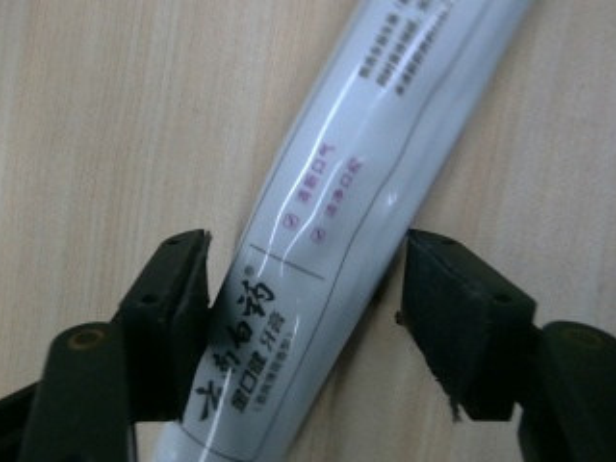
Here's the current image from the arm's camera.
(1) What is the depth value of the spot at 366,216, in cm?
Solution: 9.6cm
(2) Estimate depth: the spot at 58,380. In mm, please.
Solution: 52mm
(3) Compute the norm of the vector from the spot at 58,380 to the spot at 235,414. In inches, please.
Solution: 2.0in
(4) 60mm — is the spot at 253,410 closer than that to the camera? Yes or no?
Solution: No
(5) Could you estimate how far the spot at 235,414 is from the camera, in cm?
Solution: 9.4cm
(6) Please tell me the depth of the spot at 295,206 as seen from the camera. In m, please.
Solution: 0.091m
